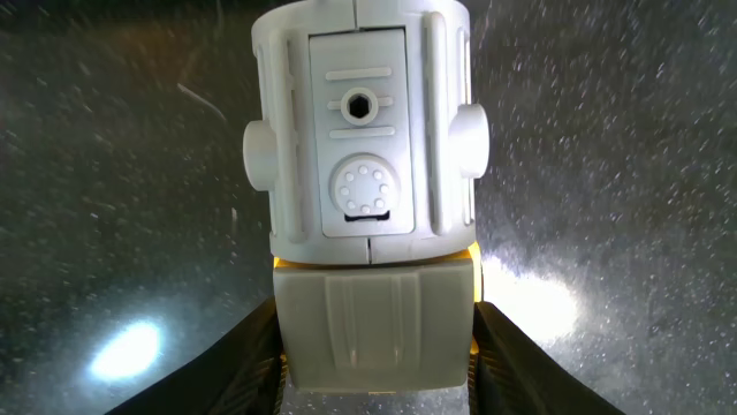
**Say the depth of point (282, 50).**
roughly 7 centimeters

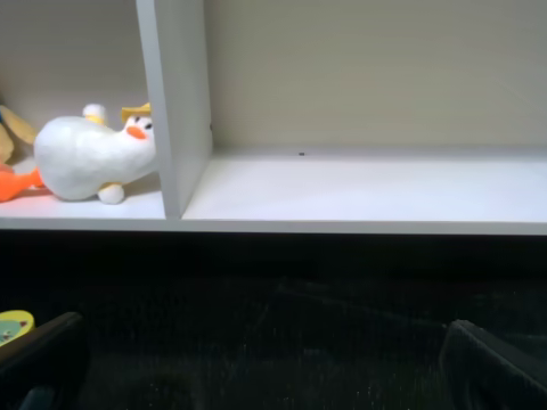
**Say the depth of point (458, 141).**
roughly 47 centimeters

